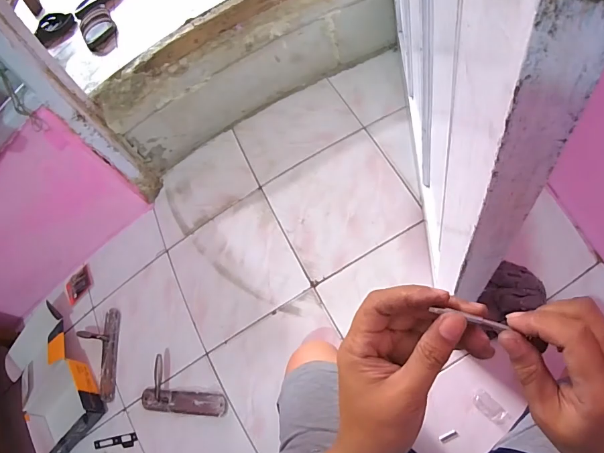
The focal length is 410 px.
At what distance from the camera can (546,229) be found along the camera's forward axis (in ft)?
2.577

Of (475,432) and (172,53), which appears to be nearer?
(475,432)

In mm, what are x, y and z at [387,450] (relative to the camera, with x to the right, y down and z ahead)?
(50, 147, 239)

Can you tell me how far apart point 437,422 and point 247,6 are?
3.318 ft

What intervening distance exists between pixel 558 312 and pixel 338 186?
788 mm

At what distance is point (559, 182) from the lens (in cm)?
78.5

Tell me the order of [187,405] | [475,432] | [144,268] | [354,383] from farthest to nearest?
[144,268] → [187,405] → [475,432] → [354,383]

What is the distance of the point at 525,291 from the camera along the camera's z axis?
2.382 ft

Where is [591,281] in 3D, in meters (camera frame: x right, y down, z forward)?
(0.607, 0.106, 0.713)

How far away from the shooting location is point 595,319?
7.42 inches

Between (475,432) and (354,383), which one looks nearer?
(354,383)

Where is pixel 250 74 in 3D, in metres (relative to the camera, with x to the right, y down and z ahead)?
(-0.154, -0.400, 1.042)

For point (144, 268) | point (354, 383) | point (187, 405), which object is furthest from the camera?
point (144, 268)

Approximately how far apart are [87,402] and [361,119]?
39.15 inches

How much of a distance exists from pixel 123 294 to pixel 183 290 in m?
0.200

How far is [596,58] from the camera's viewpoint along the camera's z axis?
0.112 meters

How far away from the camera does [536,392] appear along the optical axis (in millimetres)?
208

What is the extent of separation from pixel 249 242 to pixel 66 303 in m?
0.610

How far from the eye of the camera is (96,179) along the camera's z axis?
95.6 cm

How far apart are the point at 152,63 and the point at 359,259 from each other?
2.215ft

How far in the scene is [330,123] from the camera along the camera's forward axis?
106.5cm

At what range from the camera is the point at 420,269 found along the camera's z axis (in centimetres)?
82.1
